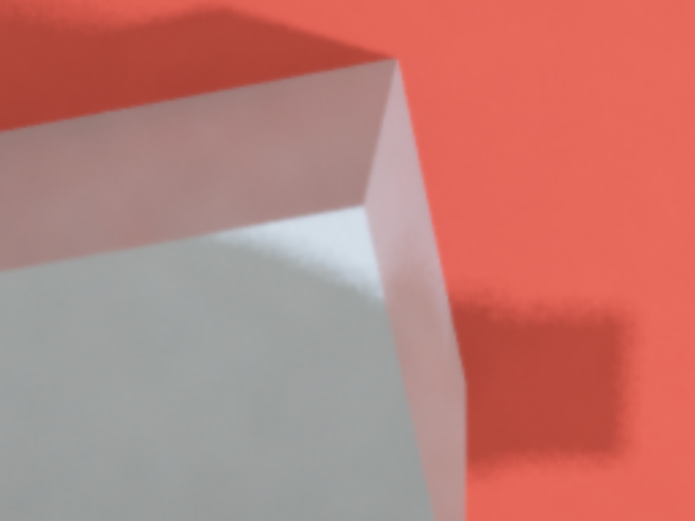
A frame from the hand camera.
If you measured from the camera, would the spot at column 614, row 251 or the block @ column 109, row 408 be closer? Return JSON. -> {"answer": "block @ column 109, row 408"}
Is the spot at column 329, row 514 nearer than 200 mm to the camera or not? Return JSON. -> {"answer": true}
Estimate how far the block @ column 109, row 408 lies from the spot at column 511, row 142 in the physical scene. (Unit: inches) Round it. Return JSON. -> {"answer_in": 3}
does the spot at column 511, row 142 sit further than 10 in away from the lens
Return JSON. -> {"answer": false}
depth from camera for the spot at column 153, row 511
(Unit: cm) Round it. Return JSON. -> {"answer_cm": 13}
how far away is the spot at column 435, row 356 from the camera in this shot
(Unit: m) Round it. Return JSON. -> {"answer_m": 0.15}
